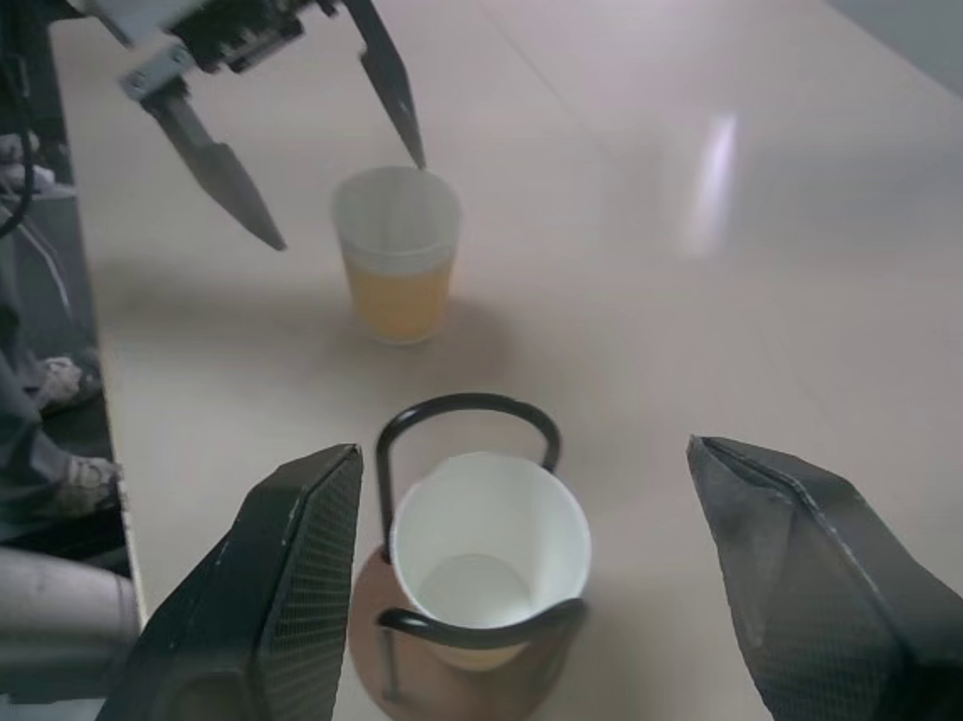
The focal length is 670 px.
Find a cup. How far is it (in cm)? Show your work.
Position in the image: (395, 214)
Edge pixels: (385, 167), (427, 339)
Span in the image = sqrt((427 - 385)^2 + (339 - 167)^2) = 177 px
Real span: about 10.2 cm
Distance from the camera = focal length * real span / span in the image = 670 * 10.2 / 177 = 38.6 cm
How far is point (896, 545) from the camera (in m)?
0.067
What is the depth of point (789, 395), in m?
0.403
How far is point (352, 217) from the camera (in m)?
0.380
